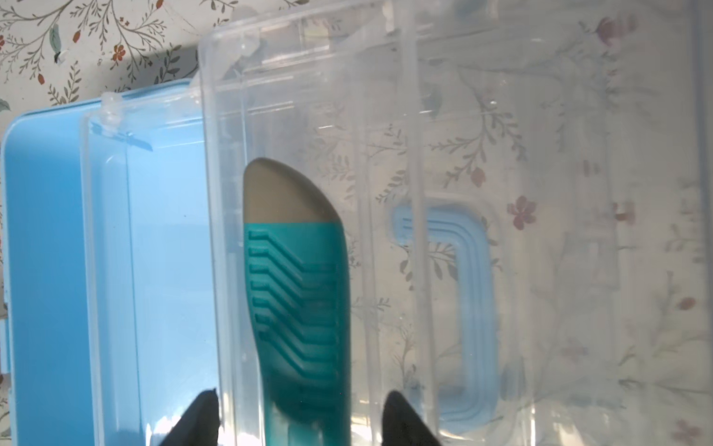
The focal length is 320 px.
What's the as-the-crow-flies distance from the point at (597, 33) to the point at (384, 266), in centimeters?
17.2
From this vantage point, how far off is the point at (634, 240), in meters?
0.205
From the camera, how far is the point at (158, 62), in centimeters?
23.1
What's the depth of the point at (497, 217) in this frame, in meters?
0.211
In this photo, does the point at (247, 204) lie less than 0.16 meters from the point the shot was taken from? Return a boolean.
true
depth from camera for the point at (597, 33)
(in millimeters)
208
